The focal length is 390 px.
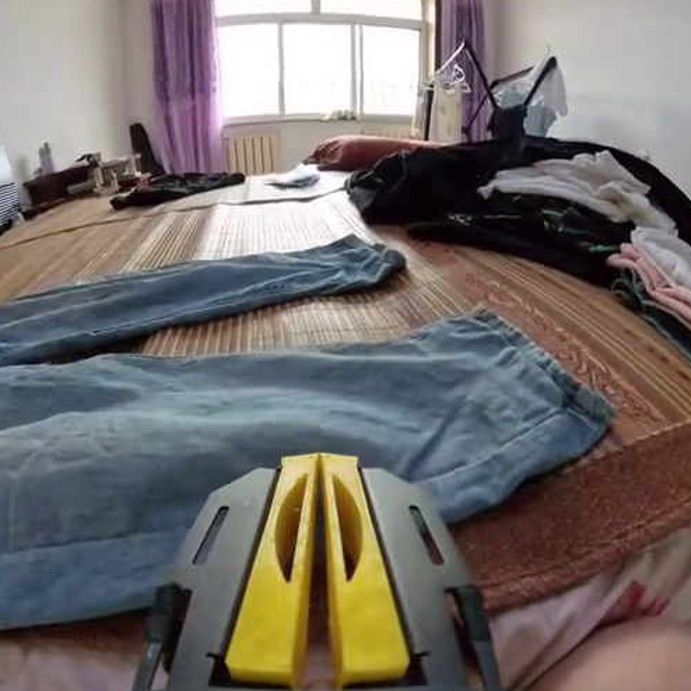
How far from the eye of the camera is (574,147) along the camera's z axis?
710mm

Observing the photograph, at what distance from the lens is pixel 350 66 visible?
3.927 metres

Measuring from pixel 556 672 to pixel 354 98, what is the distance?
4.933 meters

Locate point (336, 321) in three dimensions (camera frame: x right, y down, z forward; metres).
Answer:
(-0.010, -0.028, 0.447)

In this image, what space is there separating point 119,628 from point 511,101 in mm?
3813

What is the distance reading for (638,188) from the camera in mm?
612

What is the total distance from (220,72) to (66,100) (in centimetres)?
180.2

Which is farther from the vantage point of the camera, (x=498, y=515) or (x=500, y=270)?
(x=500, y=270)

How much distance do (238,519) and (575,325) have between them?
0.398 metres

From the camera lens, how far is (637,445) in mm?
226

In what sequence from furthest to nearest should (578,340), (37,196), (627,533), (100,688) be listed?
1. (37,196)
2. (578,340)
3. (627,533)
4. (100,688)

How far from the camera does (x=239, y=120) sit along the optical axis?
3946 millimetres

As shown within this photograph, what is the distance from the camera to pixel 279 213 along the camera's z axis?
97.6 centimetres

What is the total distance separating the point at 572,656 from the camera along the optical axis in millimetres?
155

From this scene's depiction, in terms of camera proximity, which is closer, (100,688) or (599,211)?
(100,688)

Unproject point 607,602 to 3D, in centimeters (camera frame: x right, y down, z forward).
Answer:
(15.7, 14.1, 16.8)

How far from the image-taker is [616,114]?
2386 millimetres

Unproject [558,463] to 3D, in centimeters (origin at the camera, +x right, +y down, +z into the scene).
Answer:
(13.7, 7.0, 22.4)

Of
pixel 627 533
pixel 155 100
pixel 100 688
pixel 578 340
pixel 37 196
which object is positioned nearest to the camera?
pixel 100 688

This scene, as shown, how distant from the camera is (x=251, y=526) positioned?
7.9 cm

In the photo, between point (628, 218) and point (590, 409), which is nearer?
point (590, 409)

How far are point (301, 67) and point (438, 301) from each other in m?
4.620

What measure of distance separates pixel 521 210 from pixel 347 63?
435.1 centimetres
